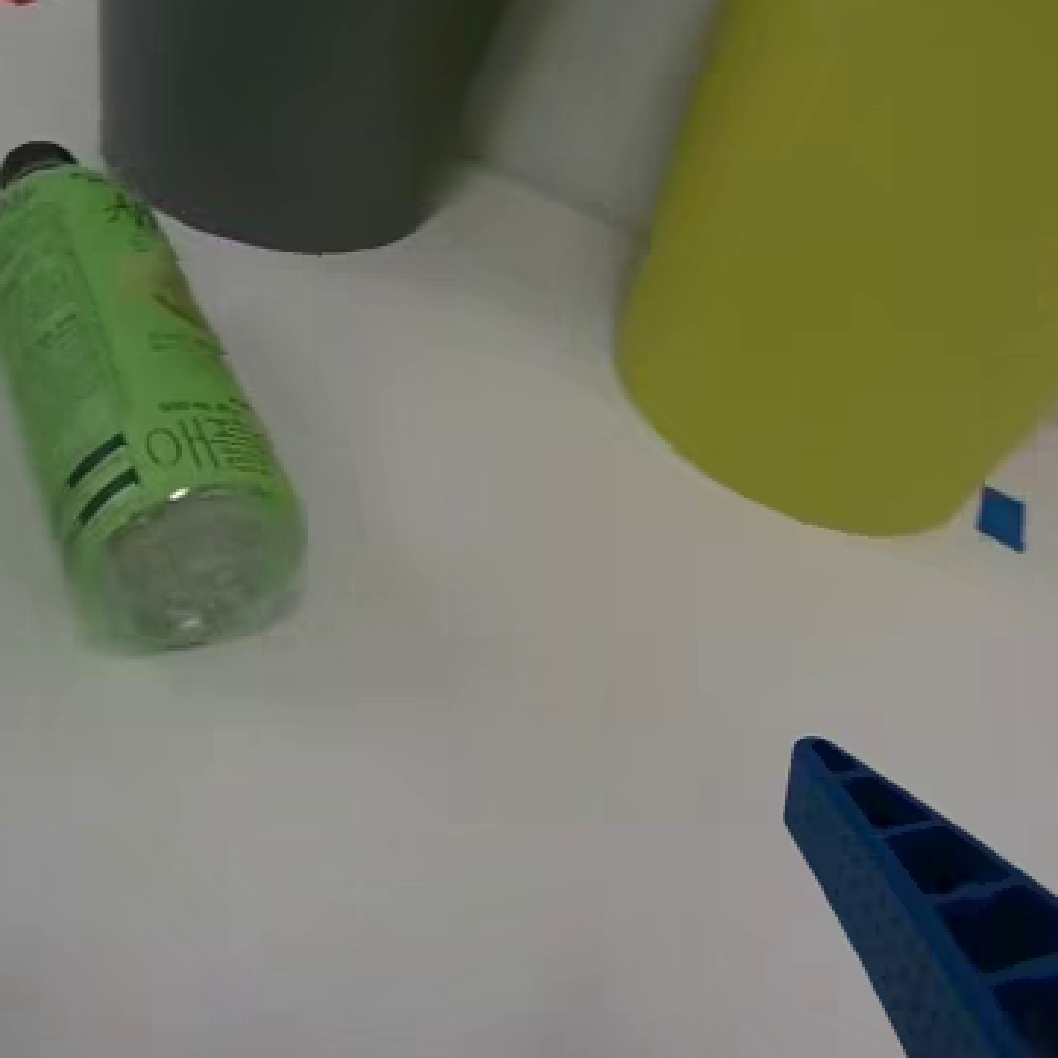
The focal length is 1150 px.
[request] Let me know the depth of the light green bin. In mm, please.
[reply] around 340 mm
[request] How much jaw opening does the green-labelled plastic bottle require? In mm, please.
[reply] around 60 mm
